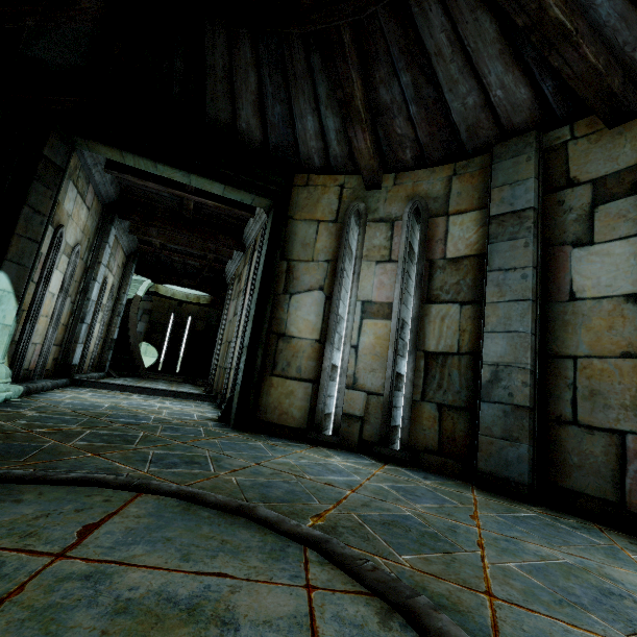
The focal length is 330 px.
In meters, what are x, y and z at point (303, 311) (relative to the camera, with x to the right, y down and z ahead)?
(-0.22, -0.12, 5.04)

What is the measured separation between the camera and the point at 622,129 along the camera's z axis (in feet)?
11.3

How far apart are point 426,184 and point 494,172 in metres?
0.93

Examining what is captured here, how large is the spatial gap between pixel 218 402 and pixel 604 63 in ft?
23.1

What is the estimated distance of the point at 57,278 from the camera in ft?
18.7

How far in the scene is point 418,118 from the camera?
13.3 feet

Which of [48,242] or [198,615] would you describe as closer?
[198,615]

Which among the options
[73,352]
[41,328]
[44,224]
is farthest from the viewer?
[73,352]

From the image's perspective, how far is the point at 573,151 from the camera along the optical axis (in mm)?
3757

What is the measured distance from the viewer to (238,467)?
2953mm

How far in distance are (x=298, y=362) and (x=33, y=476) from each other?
3235 mm

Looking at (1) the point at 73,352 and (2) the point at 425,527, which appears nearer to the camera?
(2) the point at 425,527

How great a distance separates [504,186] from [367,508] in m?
3.94

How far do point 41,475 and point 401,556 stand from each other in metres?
2.17

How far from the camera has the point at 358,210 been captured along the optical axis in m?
5.25

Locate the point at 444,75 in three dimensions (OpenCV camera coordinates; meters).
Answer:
(1.33, -2.56, 3.48)

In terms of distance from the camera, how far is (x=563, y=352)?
11.2 feet

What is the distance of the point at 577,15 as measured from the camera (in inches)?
107

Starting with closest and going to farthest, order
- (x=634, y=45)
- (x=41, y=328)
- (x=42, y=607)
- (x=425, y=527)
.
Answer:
(x=42, y=607) < (x=425, y=527) < (x=634, y=45) < (x=41, y=328)

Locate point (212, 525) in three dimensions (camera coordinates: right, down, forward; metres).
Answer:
(-0.57, 1.11, 1.80)

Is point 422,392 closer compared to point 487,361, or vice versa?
point 487,361

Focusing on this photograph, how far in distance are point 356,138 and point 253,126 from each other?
1.50m

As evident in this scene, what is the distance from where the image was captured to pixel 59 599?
1.12 metres
